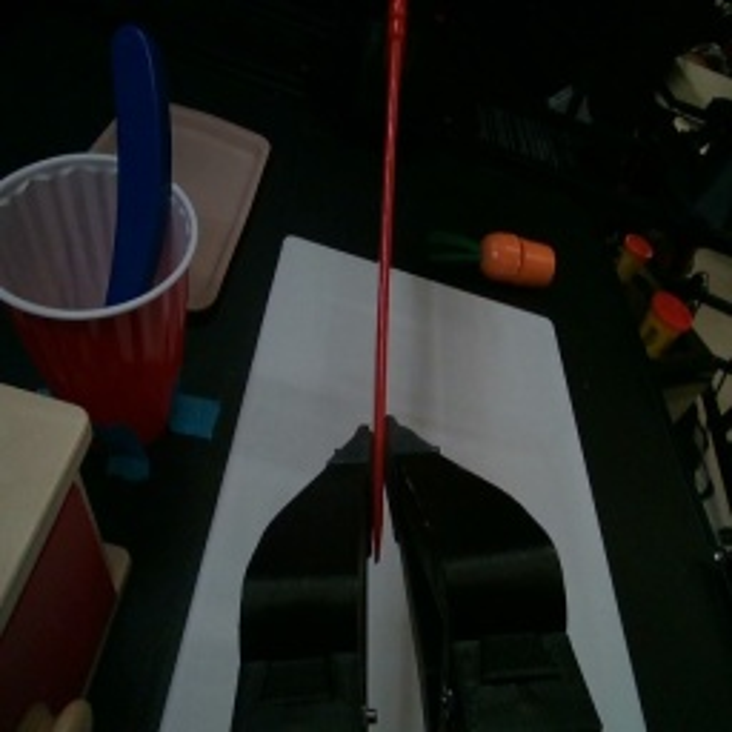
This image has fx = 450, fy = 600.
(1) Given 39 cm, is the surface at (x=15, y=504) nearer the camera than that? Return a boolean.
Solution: true
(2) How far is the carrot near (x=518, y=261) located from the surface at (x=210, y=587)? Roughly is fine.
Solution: 39 cm
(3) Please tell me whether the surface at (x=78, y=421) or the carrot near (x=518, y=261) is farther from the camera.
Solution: the carrot near (x=518, y=261)
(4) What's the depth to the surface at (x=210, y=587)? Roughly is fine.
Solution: 28 cm
